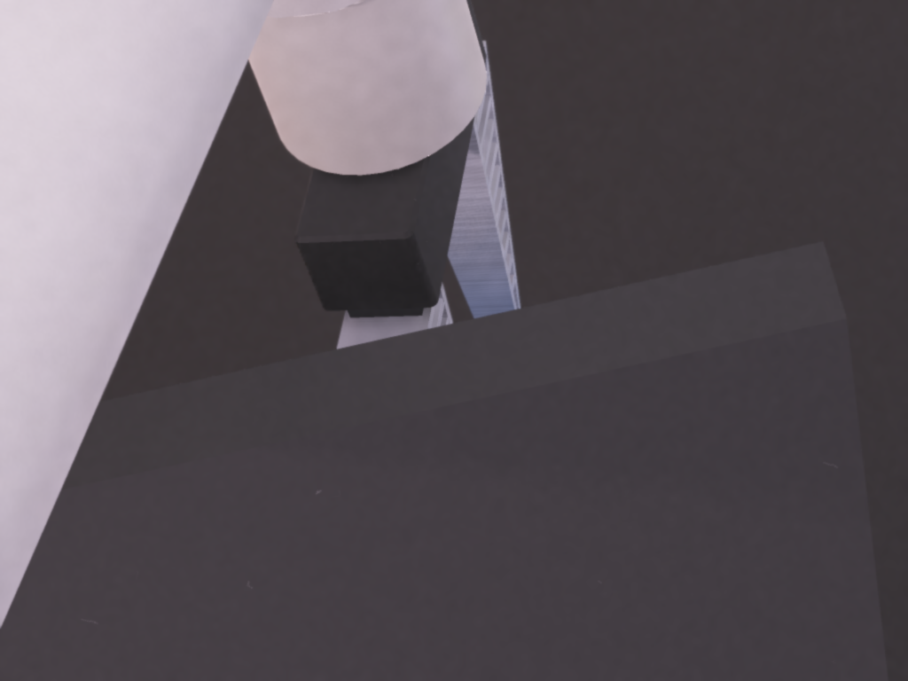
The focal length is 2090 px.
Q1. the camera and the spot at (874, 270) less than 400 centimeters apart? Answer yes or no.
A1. Yes.

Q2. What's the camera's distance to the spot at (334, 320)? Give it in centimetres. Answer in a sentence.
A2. Relative to the camera, the spot at (334, 320) sits at a depth of 234.3 centimeters.

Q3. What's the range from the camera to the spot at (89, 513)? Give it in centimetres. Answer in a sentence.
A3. The spot at (89, 513) sits 40.5 centimeters from the camera.

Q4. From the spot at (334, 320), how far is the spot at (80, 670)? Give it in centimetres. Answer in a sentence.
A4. The distance from the spot at (334, 320) to the spot at (80, 670) is 190.1 centimeters.

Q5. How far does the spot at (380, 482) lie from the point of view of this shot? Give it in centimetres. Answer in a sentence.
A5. Relative to the camera, the spot at (380, 482) sits at a depth of 40.7 centimeters.

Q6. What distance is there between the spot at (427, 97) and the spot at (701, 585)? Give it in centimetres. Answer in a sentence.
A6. The vector from the spot at (427, 97) to the spot at (701, 585) has a length of 18.2 centimeters.

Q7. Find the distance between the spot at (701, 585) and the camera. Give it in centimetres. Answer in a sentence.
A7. The spot at (701, 585) has a depth from the camera of 44.4 centimeters.

